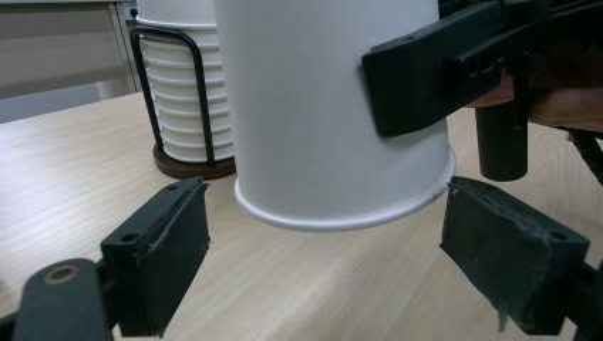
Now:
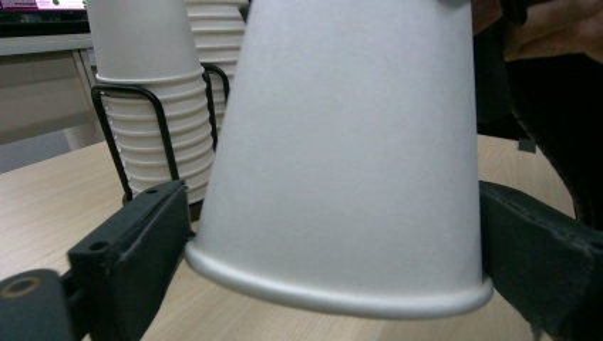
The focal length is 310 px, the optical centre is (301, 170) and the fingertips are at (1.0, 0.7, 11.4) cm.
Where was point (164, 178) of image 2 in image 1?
[196, 130]
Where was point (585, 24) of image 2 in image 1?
out of view
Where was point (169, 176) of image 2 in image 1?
[202, 129]
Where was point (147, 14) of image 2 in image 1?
out of view
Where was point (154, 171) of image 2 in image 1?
[187, 122]
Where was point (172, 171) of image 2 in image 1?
[205, 125]
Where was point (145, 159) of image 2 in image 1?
[179, 109]
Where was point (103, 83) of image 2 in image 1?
[142, 25]
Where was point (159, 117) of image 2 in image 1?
[197, 66]
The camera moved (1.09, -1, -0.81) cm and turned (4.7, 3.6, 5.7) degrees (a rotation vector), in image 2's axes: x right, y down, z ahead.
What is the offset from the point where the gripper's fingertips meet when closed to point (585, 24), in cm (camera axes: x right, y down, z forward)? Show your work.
Same point in image 1: out of view, so can't triangulate
Estimated depth: about 14.5 cm
Right of the camera = (x - centre x) * depth / focal length = (585 - 301) * 14.5 / 310 = 13.3 cm
Down from the camera = (y - centre y) * depth / focal length = (24 - 170) * 14.5 / 310 = -6.8 cm
Offset = (right, down, depth) - fingertips = (13.3, -6.8, 14.5) - (1.0, 0.7, 11.4) = (12.3, -7.5, 3.1) cm
Between the fingers? no
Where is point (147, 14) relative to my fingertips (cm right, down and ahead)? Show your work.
Same point in image 1: out of view, so can't triangulate
Estimated depth: about 22.5 cm
Right of the camera: about -11.3 cm
Down from the camera: about -11.5 cm
Offset = (right, down, depth) - fingertips = (-11.3, -11.5, 22.5) - (1.0, 0.7, 11.4) = (-12.3, -12.2, 11.1) cm
Between the fingers? no
